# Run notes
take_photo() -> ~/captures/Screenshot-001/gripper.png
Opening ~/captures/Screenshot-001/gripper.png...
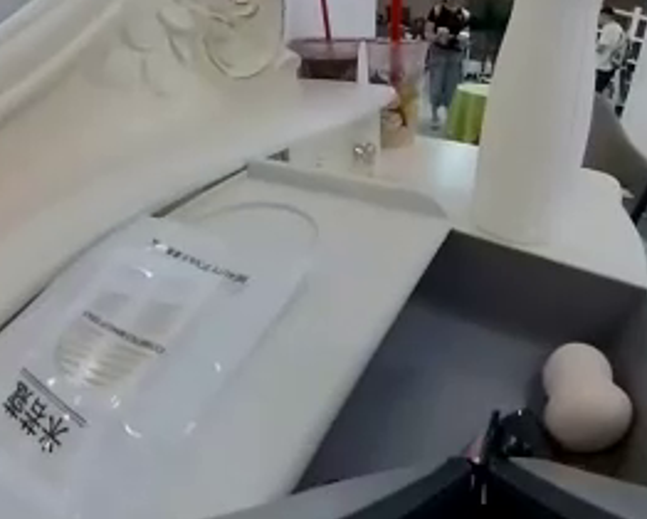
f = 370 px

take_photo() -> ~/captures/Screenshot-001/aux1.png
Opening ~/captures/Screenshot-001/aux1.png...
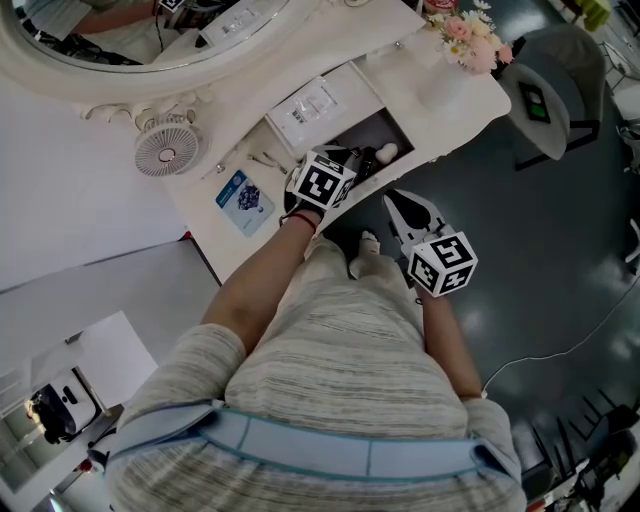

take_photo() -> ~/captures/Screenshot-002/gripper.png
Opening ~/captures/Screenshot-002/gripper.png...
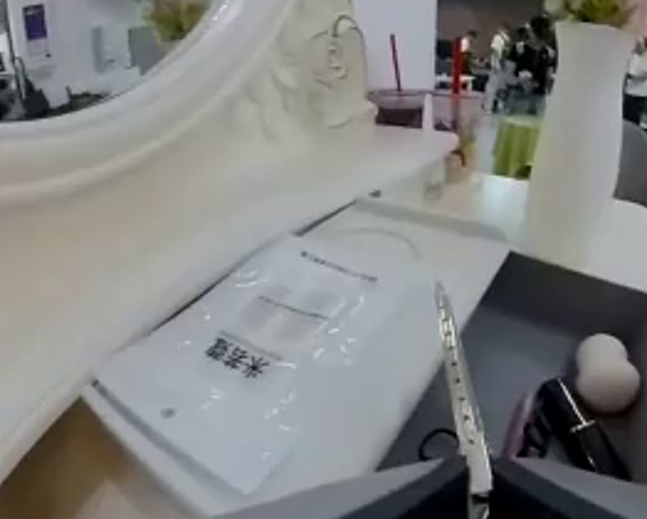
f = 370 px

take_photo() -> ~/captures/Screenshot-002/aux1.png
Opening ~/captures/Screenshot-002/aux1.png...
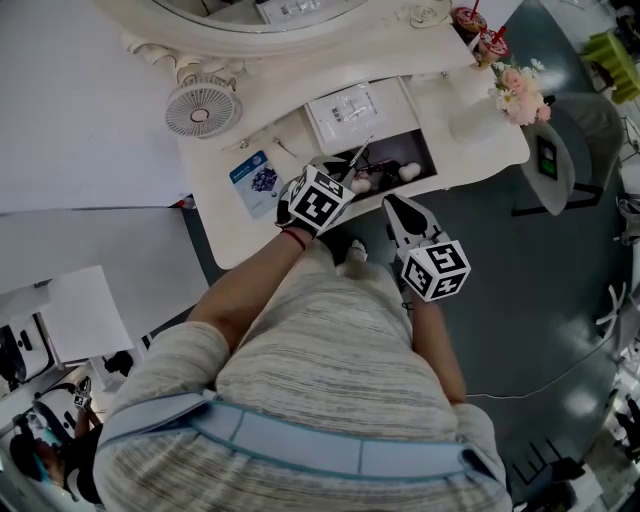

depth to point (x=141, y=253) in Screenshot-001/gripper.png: 18.5 cm
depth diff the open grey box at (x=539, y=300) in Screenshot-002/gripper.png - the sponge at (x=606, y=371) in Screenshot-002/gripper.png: 7.9 cm
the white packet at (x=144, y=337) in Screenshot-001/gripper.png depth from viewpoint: 14.4 cm
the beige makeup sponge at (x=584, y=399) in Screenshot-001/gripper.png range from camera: 12.6 cm
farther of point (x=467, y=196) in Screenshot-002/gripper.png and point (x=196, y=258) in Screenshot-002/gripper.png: Point (x=467, y=196) in Screenshot-002/gripper.png
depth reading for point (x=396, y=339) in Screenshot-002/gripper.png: 18.7 cm
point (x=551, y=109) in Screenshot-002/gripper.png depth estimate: 29.6 cm
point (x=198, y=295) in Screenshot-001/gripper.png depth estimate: 16.0 cm
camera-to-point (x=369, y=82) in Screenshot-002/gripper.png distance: 51.5 cm
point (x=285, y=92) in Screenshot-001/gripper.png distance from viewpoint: 41.8 cm
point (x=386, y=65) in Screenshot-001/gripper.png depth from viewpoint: 45.2 cm
